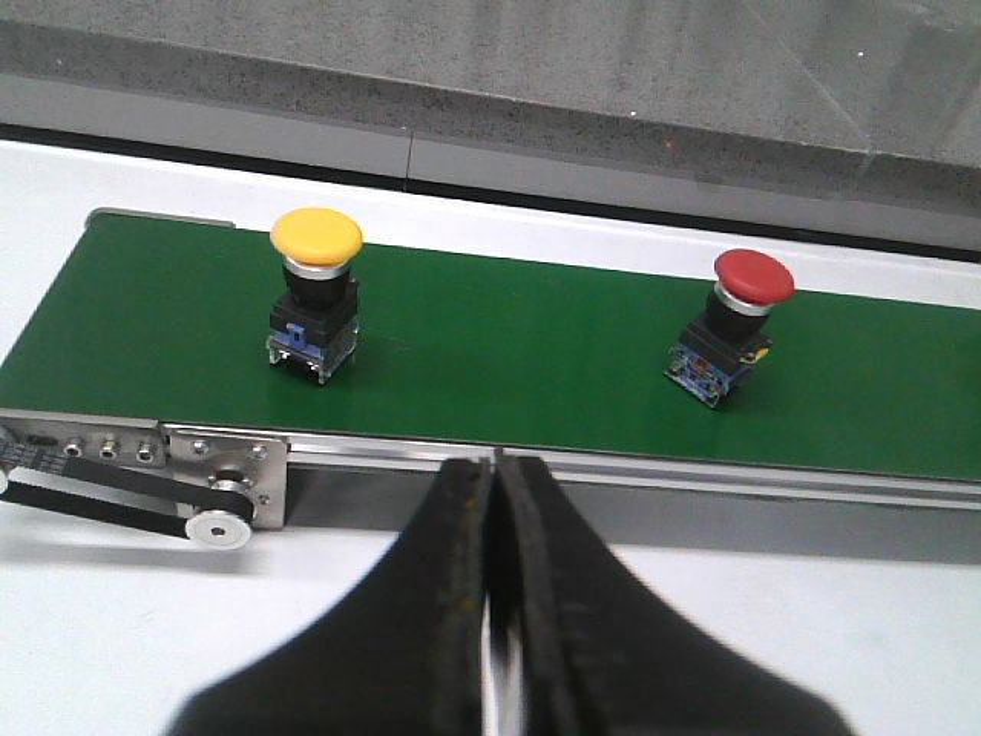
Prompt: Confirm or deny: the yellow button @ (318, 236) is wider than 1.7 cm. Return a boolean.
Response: true

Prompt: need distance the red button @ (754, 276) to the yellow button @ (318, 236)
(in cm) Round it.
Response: 20 cm

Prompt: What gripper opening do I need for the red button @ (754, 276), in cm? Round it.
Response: 4 cm

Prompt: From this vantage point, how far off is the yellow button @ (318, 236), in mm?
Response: 313 mm

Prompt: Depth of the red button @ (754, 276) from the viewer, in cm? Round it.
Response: 35 cm

